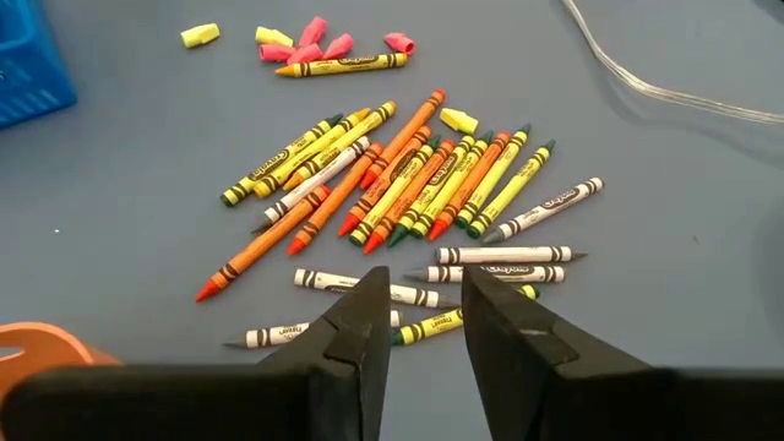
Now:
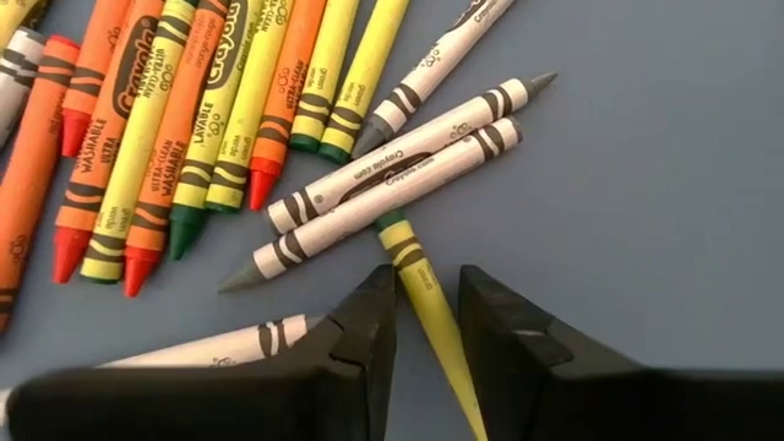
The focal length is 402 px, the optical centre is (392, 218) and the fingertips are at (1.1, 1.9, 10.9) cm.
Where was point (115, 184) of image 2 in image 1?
[378, 206]
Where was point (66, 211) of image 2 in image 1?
[356, 208]
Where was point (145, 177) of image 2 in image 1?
[391, 208]
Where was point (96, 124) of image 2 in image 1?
[380, 180]
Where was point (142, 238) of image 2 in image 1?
[381, 231]
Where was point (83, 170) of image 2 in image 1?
[369, 196]
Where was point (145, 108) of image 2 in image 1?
[400, 182]
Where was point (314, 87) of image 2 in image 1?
[474, 201]
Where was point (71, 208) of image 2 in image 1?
[358, 208]
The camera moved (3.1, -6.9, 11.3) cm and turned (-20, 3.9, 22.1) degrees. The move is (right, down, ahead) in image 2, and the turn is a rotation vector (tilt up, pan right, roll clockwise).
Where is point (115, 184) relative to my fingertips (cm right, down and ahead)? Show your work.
In image 1: (378, 206)
Lens distortion: small
With the camera's turn undone = (378, 206) rotated by (20, -3.9, -22.1) degrees = (317, 74)
Disparity in x = 317 - 115 = 202 px
Pixels from centre = 317 - 392 = -75 px
Depth = (focal length * move right - pixels from centre * move ahead) / disparity = (402 * 3.1 - (-75) * 11.3) / 202 = (1246.2 - (-847.5)) / 202 = 2093.7 / 202 = 10.4 cm
Right of the camera = (x - centre x) * depth / focal length = (115 - 392) * 10.4 / 402 = -7.2 cm
Down from the camera = (y - centre y) * depth / focal length = (184 - 218) * 10.4 / 402 = -0.9 cm
Offset = (right, down, depth) - fingertips = (-7.2, -0.9, 10.4) - (1.1, 1.9, 10.9) = (-8.3, -2.8, -0.5) cm
Between the fingers? no
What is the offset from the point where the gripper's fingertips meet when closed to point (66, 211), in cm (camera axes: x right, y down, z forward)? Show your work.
In image 1: (356, 208)
Lens distortion: small
With the camera's turn undone = (356, 208) rotated by (20, -3.9, -22.1) degrees = (296, 85)
Disparity in x = 296 - 66 = 230 px
Pixels from centre = 296 - 392 = -96 px
Depth = (focal length * move right - pixels from centre * move ahead) / disparity = (402 * 3.1 - (-96) * 11.3) / 230 = (1246.2 - (-1084.8)) / 230 = 2331 / 230 = 10.1 cm
Right of the camera = (x - centre x) * depth / focal length = (66 - 392) * 10.1 / 402 = -8.2 cm
Down from the camera = (y - centre y) * depth / focal length = (211 - 218) * 10.1 / 402 = -0.2 cm
Offset = (right, down, depth) - fingertips = (-8.2, -0.2, 10.1) - (1.1, 1.9, 10.9) = (-9.3, -2.1, -0.8) cm
Between the fingers? no
